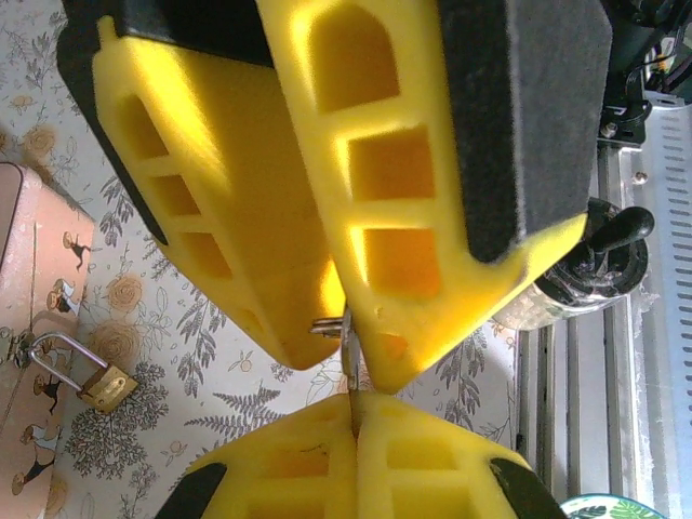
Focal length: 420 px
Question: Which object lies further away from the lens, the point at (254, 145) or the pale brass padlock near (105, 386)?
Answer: pale brass padlock near (105, 386)

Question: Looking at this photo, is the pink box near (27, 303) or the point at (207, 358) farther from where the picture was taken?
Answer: point at (207, 358)

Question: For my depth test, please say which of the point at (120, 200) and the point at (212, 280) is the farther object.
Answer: point at (120, 200)

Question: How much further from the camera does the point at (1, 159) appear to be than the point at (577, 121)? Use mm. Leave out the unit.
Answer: 323

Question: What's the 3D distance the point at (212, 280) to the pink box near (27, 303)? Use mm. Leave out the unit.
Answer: 266

